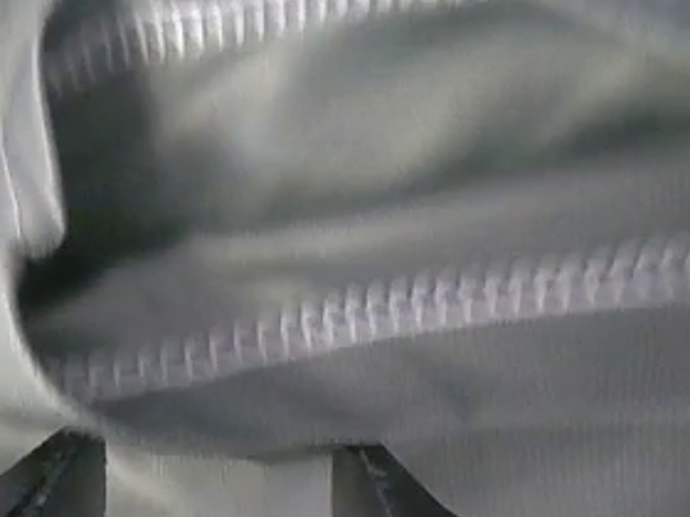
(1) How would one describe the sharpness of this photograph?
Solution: Soft and somewhat blurry
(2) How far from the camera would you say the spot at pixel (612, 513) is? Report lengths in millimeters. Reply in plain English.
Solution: The spot at pixel (612, 513) lies at roughly 142 mm from the camera.
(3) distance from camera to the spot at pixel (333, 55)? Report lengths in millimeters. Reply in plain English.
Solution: The estimated depth of the spot at pixel (333, 55) from the camera is 121 mm.
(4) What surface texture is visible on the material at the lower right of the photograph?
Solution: Fine ribbed lines
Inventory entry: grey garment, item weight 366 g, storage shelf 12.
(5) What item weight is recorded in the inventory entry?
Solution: 366 g
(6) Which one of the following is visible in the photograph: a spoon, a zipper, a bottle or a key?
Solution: Zipper
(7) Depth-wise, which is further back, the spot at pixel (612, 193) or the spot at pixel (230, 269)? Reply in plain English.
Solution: Of the pair the spot at pixel (612, 193) and the spot at pixel (230, 269), the one farther out is the spot at pixel (230, 269).
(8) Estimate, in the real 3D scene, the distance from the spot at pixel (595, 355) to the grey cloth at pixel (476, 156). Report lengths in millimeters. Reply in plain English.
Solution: A string stretched from the spot at pixel (595, 355) to the grey cloth at pixel (476, 156) would measure 30 mm.
